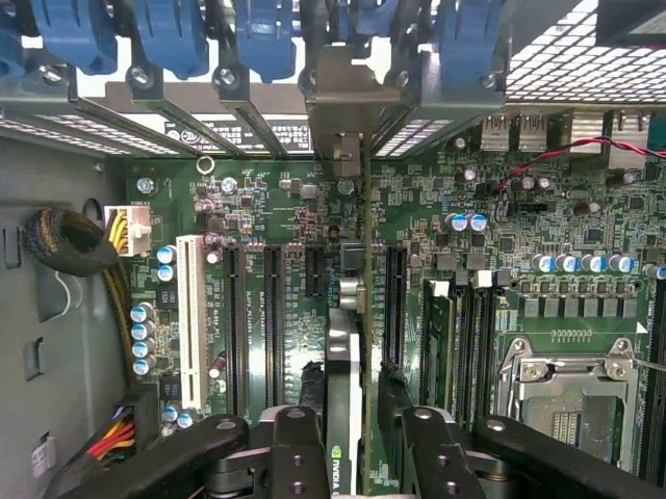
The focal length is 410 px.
point [87, 471] depth (from camera) - 16 cm
measured depth of point [391, 357] - 21 cm
farther from viewpoint point [579, 17] vs point [526, 75] - Point [526, 75]
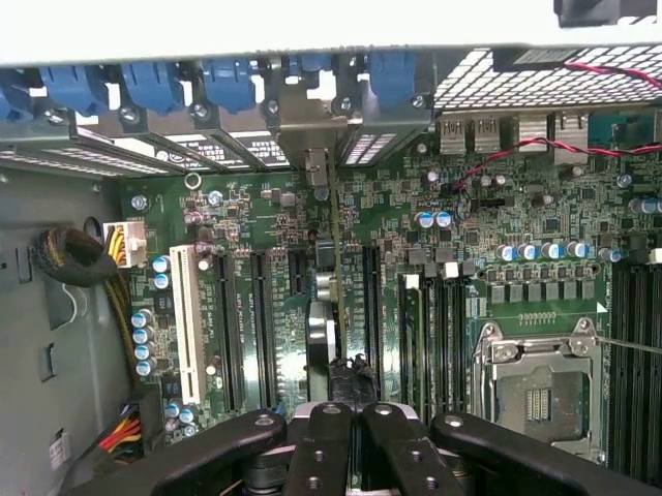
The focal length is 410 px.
point [85, 34] depth (from camera) - 7 cm
measured depth of point [320, 124] - 11 cm
farther from viewpoint point [193, 67] vs point [383, 351] - Point [383, 351]
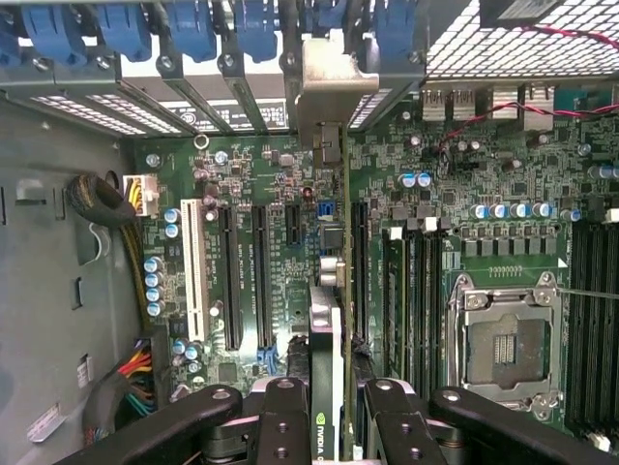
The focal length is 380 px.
point [426, 375] depth (from camera) - 25 cm
measured depth of point [394, 334] - 25 cm
farther from viewpoint point [111, 284] vs point [417, 382] - Point [417, 382]
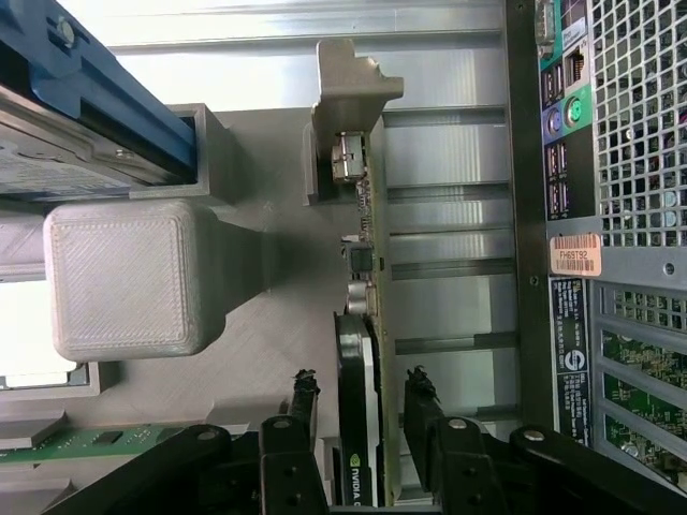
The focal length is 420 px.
point [423, 151] depth (from camera) - 22 cm
measured depth of point [661, 236] - 14 cm
farther from viewpoint point [191, 341] vs point [479, 143] - Point [479, 143]
